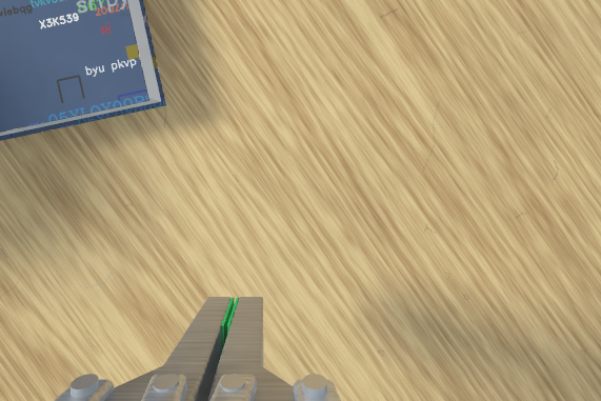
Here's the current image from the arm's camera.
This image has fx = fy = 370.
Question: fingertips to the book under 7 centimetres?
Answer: No.

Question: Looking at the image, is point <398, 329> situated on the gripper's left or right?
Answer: Right.

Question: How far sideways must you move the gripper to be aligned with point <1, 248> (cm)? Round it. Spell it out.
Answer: Left eleven centimetres.

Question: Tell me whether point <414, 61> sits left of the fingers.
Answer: No.

